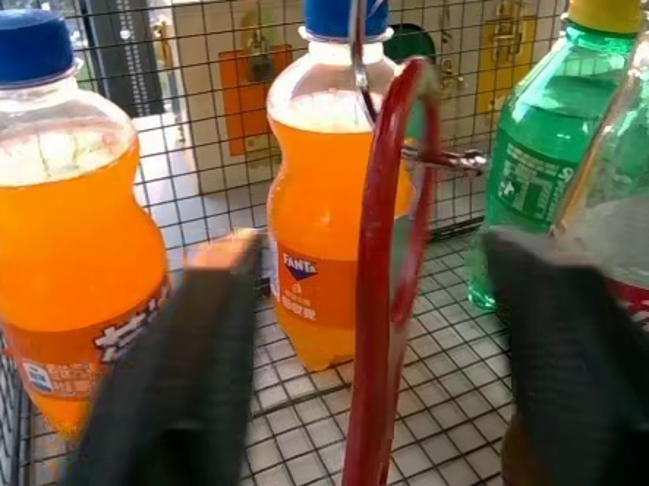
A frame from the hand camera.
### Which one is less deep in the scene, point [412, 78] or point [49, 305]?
point [412, 78]

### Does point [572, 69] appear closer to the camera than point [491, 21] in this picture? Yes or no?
Yes

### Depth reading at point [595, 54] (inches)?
8.5

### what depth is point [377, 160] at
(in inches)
3.8

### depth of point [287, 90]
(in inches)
8.5

